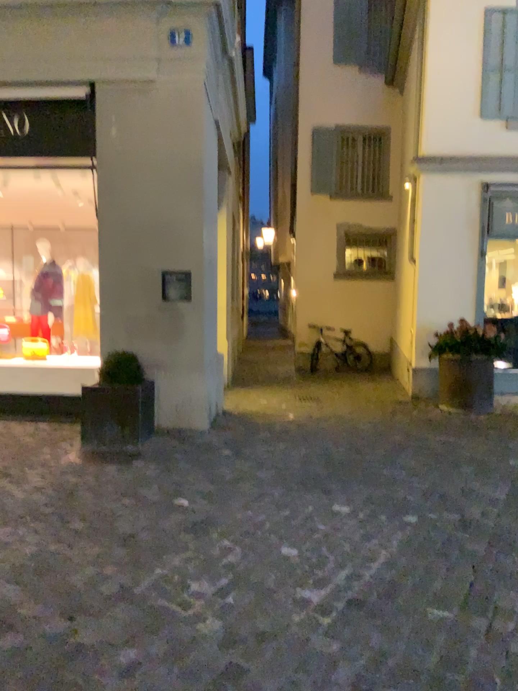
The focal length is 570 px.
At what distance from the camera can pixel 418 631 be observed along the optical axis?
7.05 ft

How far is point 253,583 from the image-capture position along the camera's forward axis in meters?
2.47

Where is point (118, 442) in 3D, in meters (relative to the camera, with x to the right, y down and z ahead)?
(-1.16, 0.87, 4.77)

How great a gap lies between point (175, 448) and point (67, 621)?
2579mm

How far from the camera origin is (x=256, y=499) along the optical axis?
3.59 metres

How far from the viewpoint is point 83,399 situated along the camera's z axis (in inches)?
196

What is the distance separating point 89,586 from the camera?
246 centimetres

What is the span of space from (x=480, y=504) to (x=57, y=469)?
2864 millimetres

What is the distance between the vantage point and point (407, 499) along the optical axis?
12.1 ft

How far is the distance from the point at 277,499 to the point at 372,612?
138cm

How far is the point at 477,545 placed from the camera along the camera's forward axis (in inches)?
117

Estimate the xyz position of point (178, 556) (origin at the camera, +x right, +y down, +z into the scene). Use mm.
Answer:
(-380, 1039, 2738)

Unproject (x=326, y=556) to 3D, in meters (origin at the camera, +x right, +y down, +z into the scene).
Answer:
(0.33, 1.05, 2.77)

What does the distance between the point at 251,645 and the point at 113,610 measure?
0.59m

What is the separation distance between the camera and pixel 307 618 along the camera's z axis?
221 centimetres

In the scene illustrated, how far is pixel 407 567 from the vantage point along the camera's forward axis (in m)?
2.68
